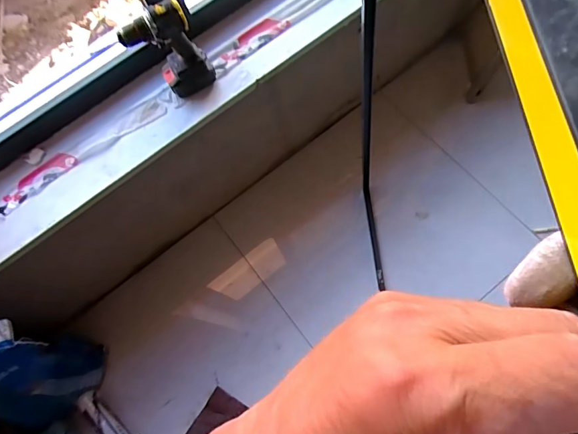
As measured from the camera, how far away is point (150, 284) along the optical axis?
1443 millimetres

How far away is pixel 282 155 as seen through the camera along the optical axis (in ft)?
4.69

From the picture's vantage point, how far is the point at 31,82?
1.76 m

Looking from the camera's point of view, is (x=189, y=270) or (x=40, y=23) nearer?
(x=189, y=270)

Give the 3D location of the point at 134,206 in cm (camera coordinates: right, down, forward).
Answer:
(-44.6, -3.0, 118.3)

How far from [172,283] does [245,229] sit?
0.33 meters

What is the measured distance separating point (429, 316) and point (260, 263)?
1559 millimetres

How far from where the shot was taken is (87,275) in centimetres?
124.6

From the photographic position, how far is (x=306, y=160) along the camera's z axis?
1535 mm

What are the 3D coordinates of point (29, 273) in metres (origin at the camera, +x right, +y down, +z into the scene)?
(-0.677, 0.147, 1.070)

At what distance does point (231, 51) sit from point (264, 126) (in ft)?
0.90

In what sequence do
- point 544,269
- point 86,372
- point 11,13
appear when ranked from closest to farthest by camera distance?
point 544,269, point 86,372, point 11,13

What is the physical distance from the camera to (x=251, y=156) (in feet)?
4.37

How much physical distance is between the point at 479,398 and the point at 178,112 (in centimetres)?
99.5

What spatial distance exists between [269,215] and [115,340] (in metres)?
0.69

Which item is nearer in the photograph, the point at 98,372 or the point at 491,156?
the point at 98,372

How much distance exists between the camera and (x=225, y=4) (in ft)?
3.43

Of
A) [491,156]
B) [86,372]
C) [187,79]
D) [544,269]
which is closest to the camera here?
[544,269]

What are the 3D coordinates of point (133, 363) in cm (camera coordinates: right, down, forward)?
(-51.8, 48.7, 136.9)

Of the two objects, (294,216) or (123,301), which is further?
(294,216)

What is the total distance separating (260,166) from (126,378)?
82.2cm

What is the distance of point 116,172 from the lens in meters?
0.97

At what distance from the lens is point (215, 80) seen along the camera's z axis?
99.6 cm
